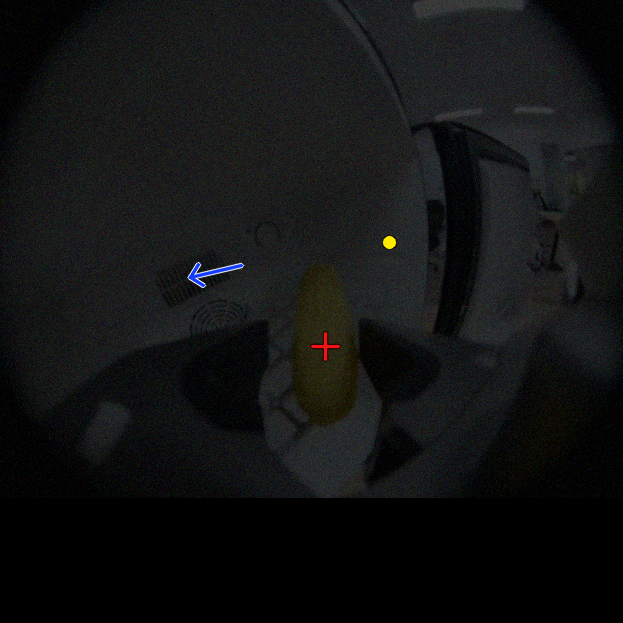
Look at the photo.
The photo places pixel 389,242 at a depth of 6.3in.
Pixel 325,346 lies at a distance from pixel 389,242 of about 5.4in.
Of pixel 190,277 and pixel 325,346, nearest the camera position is pixel 325,346.
